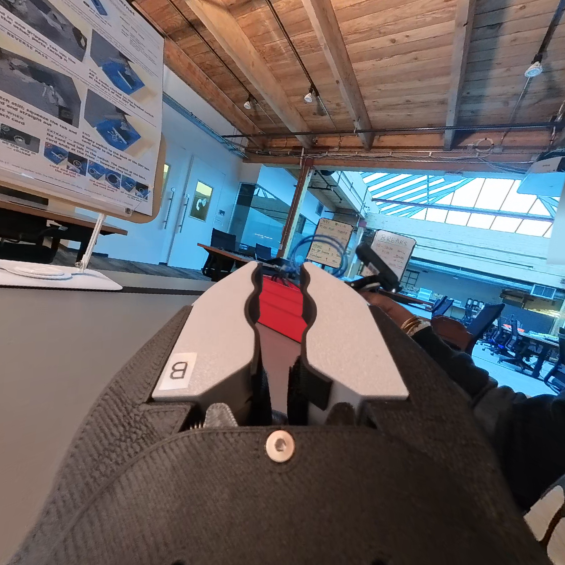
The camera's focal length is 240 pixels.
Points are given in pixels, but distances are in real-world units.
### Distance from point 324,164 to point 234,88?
Roughly 2.069 meters in a straight line.

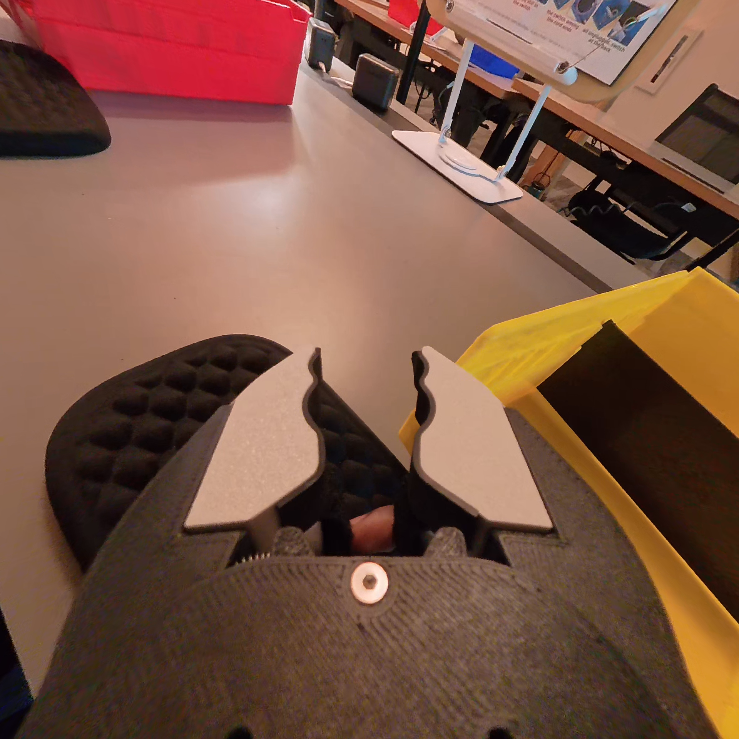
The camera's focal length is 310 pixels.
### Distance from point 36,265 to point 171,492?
Roughly 0.224 meters in a straight line.

